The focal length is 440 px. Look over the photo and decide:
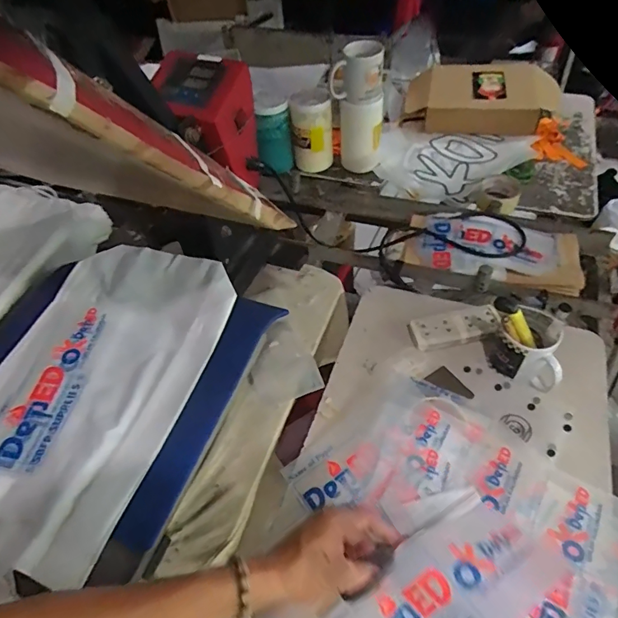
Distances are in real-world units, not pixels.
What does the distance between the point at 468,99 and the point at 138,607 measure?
3.719 feet

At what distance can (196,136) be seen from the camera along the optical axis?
580 mm

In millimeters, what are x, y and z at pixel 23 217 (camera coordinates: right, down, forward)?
(-554, -178, 848)

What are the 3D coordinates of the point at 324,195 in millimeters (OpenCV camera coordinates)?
(35, -257, 993)

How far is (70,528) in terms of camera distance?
17.98 inches

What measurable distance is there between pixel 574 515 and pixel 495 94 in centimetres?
90.2

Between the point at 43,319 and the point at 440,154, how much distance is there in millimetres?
893

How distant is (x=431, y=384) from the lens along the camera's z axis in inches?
26.81

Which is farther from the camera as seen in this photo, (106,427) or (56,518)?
(106,427)

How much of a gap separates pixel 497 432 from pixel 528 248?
0.384 metres

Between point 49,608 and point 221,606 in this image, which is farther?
point 221,606

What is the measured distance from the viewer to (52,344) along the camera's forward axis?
62.0cm

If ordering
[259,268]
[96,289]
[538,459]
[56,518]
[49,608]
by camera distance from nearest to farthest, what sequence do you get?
[49,608] → [56,518] → [538,459] → [96,289] → [259,268]

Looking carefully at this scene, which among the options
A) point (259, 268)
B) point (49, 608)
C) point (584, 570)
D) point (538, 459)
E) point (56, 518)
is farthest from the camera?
point (259, 268)

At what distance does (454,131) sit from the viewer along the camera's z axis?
1.069 m

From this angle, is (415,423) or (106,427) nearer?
(106,427)

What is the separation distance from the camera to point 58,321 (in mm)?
648

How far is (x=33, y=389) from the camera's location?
22.49 inches

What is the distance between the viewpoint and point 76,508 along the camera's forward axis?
0.471m

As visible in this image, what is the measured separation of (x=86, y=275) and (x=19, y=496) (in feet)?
1.072

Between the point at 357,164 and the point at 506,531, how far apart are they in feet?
2.677

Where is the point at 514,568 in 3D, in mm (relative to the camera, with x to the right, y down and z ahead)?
(197, 248, 418)

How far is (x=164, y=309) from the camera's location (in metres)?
0.632
